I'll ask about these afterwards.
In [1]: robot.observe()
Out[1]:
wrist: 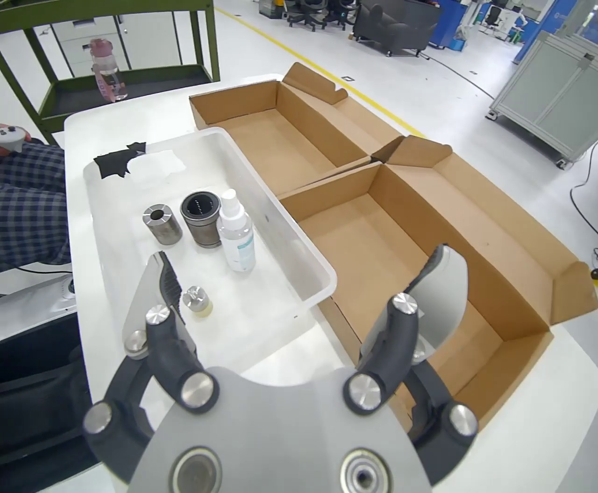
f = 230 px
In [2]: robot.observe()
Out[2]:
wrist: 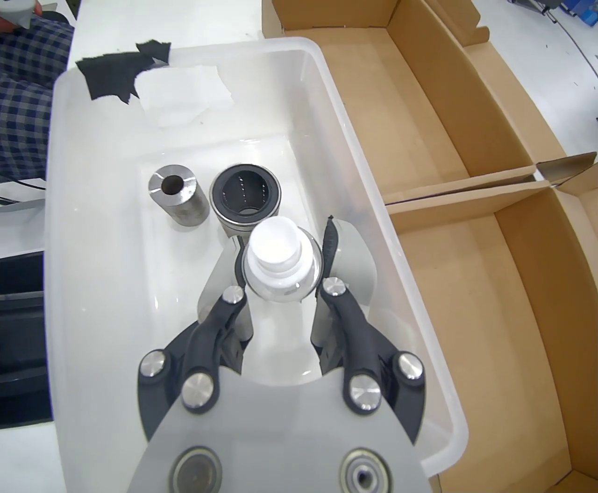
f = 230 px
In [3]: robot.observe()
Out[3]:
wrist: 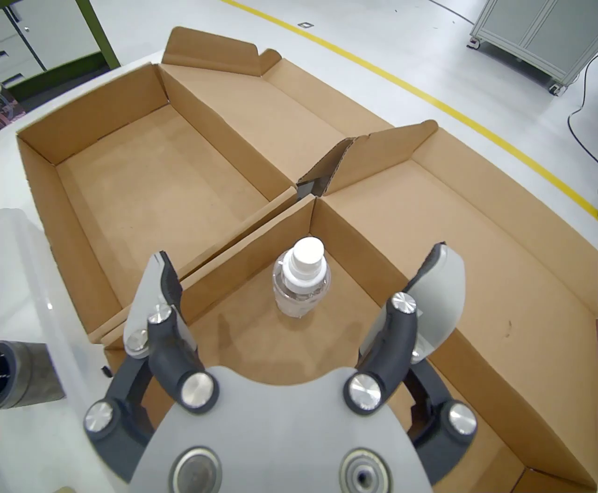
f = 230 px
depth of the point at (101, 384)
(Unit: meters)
0.13
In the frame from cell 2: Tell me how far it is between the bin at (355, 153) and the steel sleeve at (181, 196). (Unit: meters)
0.13
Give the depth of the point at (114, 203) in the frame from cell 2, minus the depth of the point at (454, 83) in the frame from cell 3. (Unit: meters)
-1.38
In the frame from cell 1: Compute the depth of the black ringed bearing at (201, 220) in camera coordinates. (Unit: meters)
0.28
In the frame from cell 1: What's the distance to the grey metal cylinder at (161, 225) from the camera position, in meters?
0.30
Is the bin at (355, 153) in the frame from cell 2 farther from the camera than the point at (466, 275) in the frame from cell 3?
No.
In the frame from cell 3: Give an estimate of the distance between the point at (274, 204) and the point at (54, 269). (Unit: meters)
0.19
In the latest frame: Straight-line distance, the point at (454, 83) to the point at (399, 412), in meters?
2.24
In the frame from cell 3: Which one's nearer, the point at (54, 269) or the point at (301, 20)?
point at (54, 269)
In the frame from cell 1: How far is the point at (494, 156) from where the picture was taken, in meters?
1.78
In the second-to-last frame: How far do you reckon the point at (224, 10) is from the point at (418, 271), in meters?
0.45
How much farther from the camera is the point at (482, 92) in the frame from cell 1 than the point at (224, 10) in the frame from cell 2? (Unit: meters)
2.29
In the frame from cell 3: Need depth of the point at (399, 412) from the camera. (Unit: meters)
0.19
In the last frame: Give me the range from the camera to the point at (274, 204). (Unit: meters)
0.21
